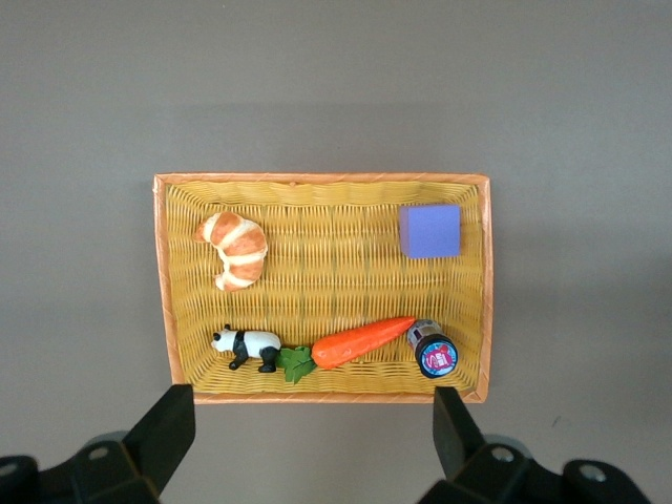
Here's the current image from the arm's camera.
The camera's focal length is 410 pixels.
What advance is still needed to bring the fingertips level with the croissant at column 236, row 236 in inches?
Roughly 12.9 inches ahead of the tips.
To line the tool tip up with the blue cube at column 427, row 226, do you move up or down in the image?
Camera frame says up.
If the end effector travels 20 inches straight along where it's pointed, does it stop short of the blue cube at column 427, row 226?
nope
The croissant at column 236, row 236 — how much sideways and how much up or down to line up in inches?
That's 4.4 inches left and 2.3 inches up.
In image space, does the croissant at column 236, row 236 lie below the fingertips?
Nope.
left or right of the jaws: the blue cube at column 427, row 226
Right, that's it.
